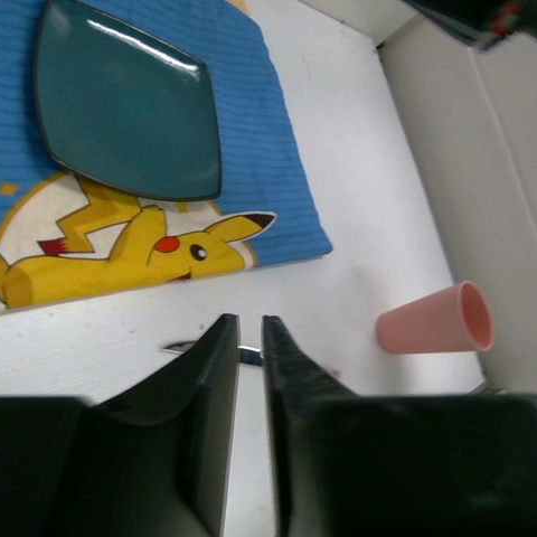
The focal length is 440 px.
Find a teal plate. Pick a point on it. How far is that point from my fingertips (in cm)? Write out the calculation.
Where the fingertips would meet: pixel (247, 322), depth ≈ 14.9 cm
Teal plate: pixel (125, 101), depth ≈ 41.3 cm
Forward = object depth − fingertip depth = 41.3 − 14.9 = 26.4 cm
Right of the fingertips ≈ -12.6 cm
Down from the fingertips ≈ -18.1 cm
Total distance = √(forward² + right² + down²) = √(26.4² + (-12.6)² + (-18.1)²) = 34.4 cm
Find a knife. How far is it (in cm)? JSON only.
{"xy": [251, 355], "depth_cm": 44.4}
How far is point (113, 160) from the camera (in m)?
0.385
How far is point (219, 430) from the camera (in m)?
0.109
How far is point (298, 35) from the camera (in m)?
0.686
